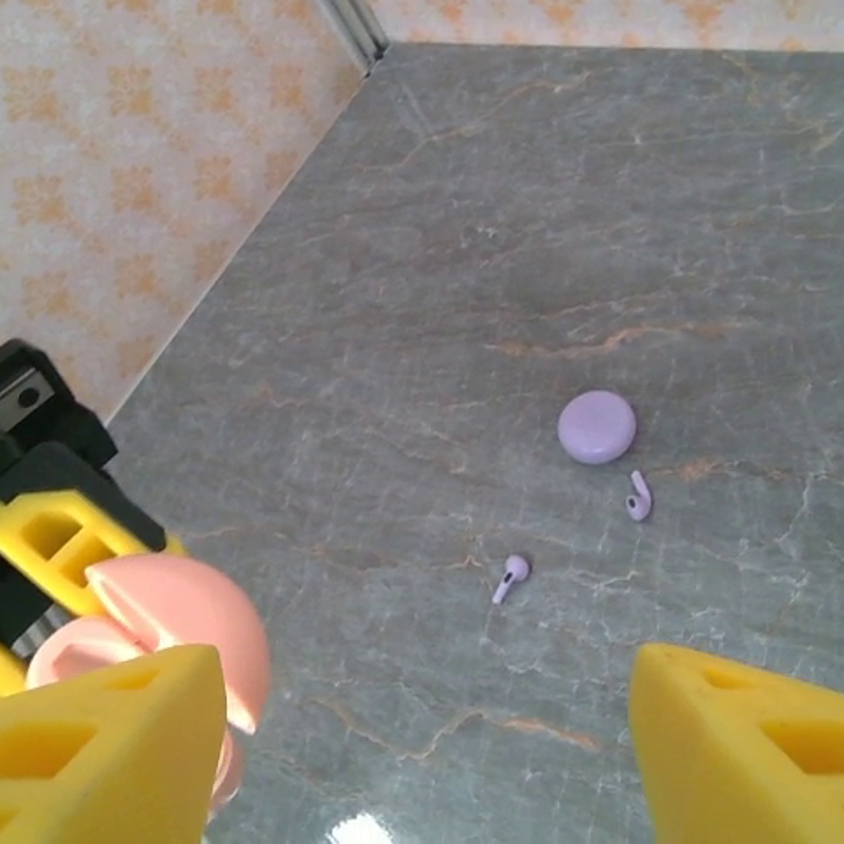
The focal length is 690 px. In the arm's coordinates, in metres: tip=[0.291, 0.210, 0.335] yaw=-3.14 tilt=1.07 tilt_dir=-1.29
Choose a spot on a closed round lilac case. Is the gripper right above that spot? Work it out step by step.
Closed round lilac case: pixel (598, 426)
Where the gripper would land: (718, 792)
Offset right in the image ≈ -0.026 m
Offset up in the image ≈ 0.205 m
Image right, in the arm's axes = (cos(yaw), sin(yaw)) = (cos(-3.14), sin(-3.14)) = (-1.000, -0.002)
Image up, in the arm's axes = (-sin(yaw), cos(yaw)) = (0.002, -1.000)
Move = offset right · image right + offset up · image up = -0.026 · (-1.000, -0.002) + 0.205 · (0.002, -1.000) = (0.026, -0.205) m
Target = tip + move = (0.291, 0.210) + (0.026, -0.205) = (0.317, 0.005) m
Length of the move = √(0.026² + (-0.205)²) = 0.207 m
Lined up (within 0.02 m)? 0.207 ≥ 0.02, so no
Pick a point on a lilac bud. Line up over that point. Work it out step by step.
Lilac bud: pixel (510, 577)
Where the gripper would land: (718, 792)
Offset right in the image ≈ -0.096 m
Offset up in the image ≈ 0.121 m
Image right, in the arm's axes = (cos(yaw), sin(yaw)) = (cos(-3.14), sin(-3.14)) = (-1.000, -0.002)
Image up, in the arm's axes = (-sin(yaw), cos(yaw)) = (0.002, -1.000)
Move = offset right · image right + offset up · image up = -0.096 · (-1.000, -0.002) + 0.121 · (0.002, -1.000) = (0.096, -0.121) m
Target = tip + move = (0.291, 0.210) + (0.096, -0.121) = (0.387, 0.089) m
Length of the move = √(0.096² + (-0.121)²) = 0.154 m
Lined up before moving (within 0.02 m)? 0.154 ≥ 0.02, so no
